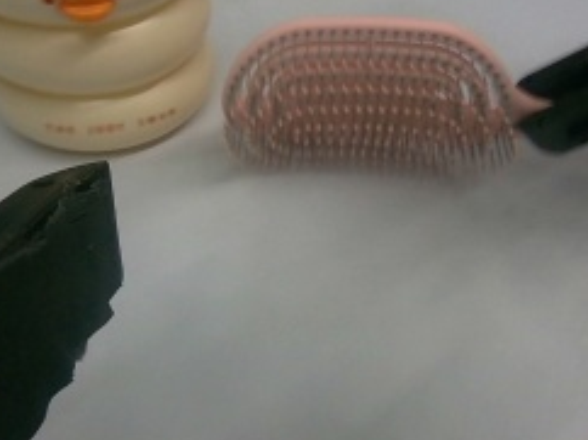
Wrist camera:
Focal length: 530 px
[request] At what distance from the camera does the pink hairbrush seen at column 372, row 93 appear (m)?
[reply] 0.219m
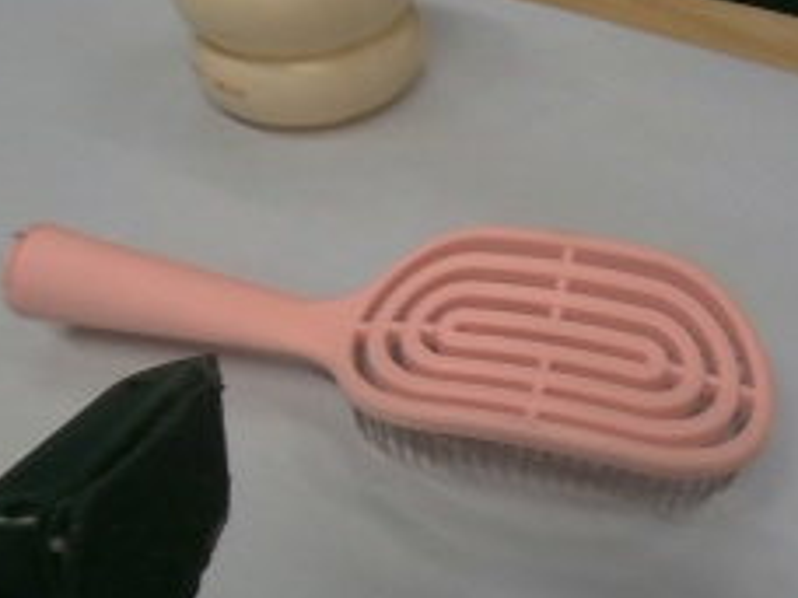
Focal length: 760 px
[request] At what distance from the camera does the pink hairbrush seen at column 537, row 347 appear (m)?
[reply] 0.201m
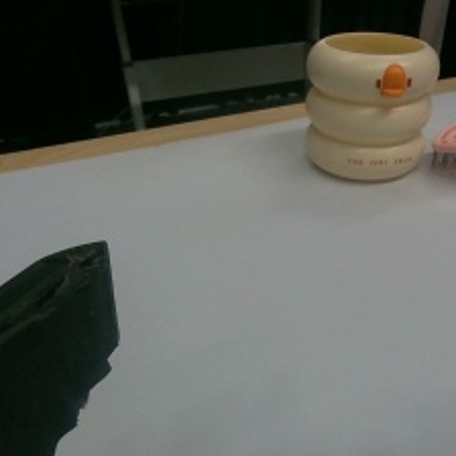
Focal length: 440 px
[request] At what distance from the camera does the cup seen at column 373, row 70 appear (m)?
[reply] 0.311m
